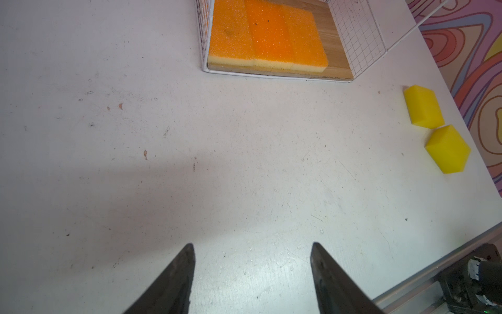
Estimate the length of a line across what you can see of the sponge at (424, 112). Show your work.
Actual span: about 10.0 cm
Edge pixels: (415, 85), (430, 128)
Span in pixels = sqrt((430 - 415)^2 + (128 - 85)^2) = 46 px
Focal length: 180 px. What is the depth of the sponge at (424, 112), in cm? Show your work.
Depth = focal length * actual span / span in pixels = 180 * 10.0 / 46 = 39.1 cm
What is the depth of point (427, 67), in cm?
50.7
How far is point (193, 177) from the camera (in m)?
0.218
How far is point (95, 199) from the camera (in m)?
0.181
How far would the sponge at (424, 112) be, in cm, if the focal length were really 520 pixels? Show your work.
Depth = focal length * actual span / span in pixels = 520 * 10.0 / 46 = 113.0 cm
